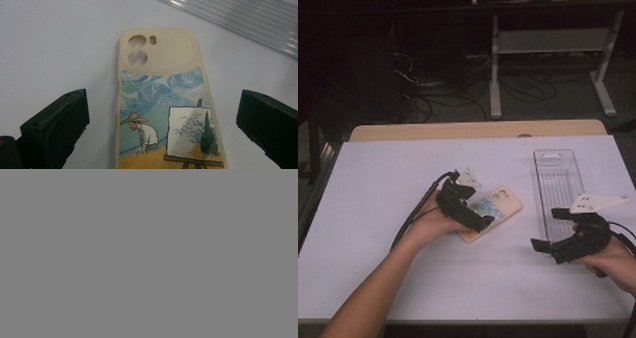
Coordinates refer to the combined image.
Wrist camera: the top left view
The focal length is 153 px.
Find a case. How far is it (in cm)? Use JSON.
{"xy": [165, 102], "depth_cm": 12.6}
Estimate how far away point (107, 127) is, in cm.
12.9
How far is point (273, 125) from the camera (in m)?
0.061
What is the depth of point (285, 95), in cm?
14.4
